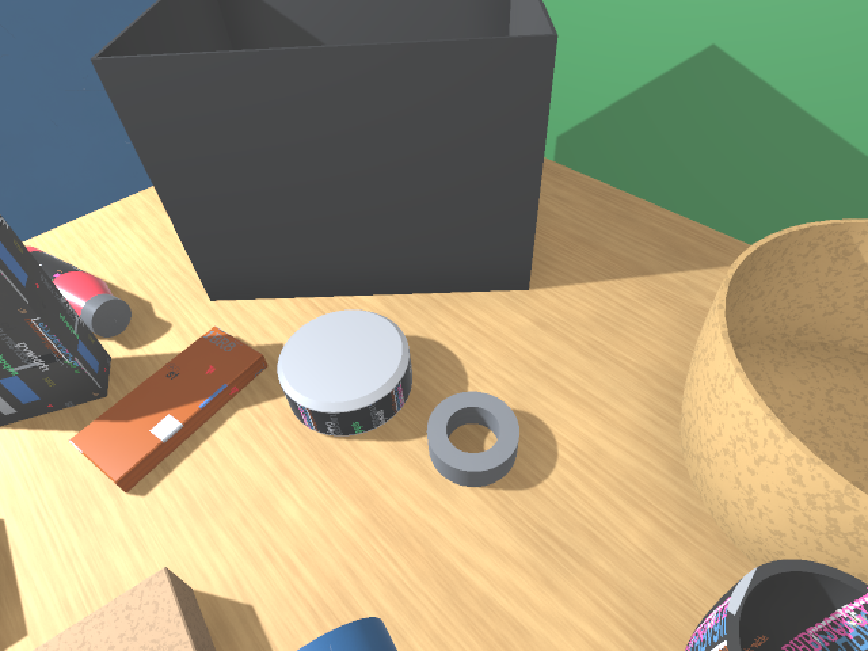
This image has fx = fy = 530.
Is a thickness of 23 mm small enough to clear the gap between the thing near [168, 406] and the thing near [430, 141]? Yep.
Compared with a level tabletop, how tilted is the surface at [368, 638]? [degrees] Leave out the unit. 49
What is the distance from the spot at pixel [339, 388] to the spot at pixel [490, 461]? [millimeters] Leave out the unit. 99
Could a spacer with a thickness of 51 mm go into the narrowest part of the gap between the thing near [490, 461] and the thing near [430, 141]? Yep.
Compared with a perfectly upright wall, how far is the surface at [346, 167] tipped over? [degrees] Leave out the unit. 0
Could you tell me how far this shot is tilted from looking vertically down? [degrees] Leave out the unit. 43
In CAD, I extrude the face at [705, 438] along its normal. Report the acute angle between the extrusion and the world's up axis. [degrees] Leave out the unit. 85
